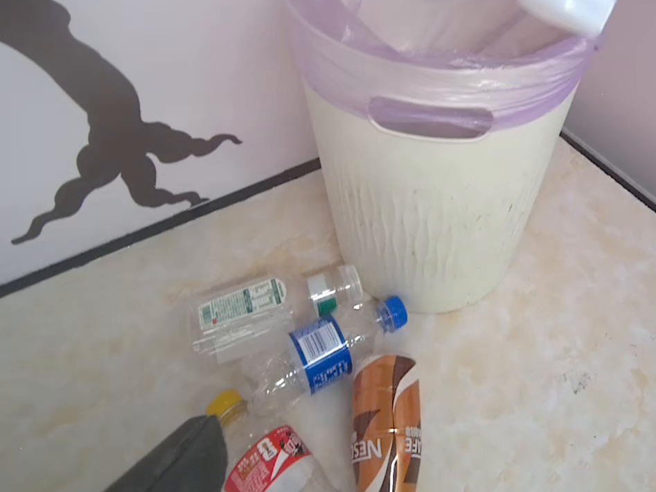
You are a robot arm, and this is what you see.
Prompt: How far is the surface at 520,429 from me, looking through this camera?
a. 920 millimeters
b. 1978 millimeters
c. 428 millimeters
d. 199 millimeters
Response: c. 428 millimeters

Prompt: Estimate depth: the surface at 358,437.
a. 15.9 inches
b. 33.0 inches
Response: a. 15.9 inches

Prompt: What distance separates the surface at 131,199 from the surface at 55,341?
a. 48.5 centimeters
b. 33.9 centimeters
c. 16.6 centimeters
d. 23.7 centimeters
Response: c. 16.6 centimeters

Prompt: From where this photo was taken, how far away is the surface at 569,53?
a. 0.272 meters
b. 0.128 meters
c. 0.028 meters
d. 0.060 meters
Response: a. 0.272 meters

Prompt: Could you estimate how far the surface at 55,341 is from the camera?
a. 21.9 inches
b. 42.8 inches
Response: a. 21.9 inches

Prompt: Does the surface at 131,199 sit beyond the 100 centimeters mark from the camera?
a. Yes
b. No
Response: b. No

